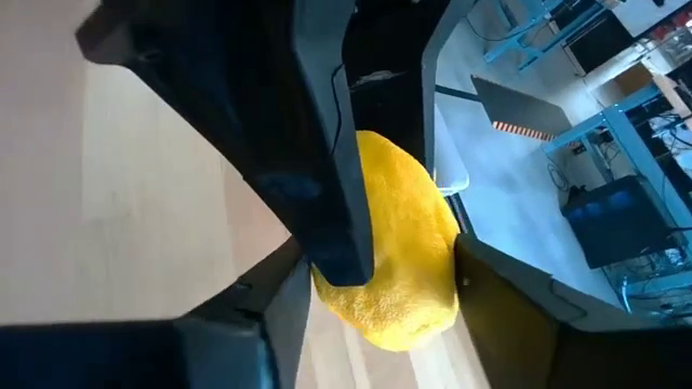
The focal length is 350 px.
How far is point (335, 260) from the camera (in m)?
0.089
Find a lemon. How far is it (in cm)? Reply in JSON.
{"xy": [402, 307], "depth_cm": 9.7}
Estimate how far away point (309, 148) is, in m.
0.067
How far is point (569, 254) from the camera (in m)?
2.338
